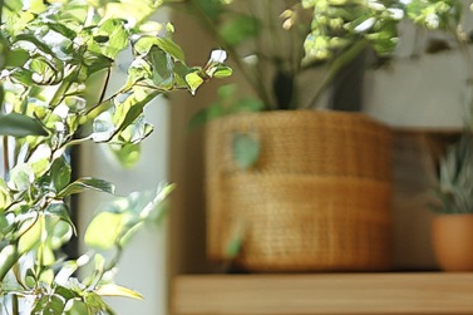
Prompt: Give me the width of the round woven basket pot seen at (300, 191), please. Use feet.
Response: 0.6 feet

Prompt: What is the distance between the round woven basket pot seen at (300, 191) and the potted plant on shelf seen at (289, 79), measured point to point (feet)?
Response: 0.4 feet

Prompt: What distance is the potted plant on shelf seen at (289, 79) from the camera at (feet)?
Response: 6.7 feet

